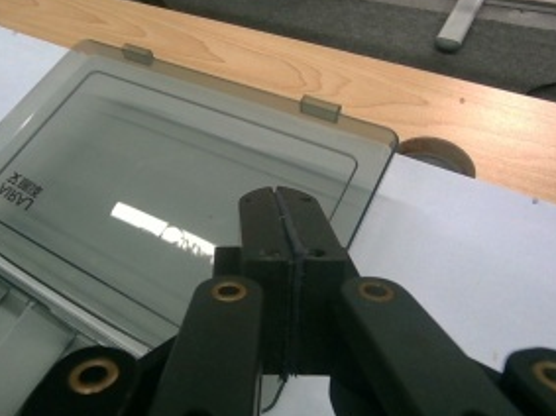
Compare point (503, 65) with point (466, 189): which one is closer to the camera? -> Point (466, 189).
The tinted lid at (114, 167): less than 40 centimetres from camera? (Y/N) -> Y.
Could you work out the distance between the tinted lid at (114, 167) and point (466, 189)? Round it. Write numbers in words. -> Nineteen centimetres.
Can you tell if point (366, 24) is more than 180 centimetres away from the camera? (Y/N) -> N.
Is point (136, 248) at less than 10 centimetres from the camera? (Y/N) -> N.
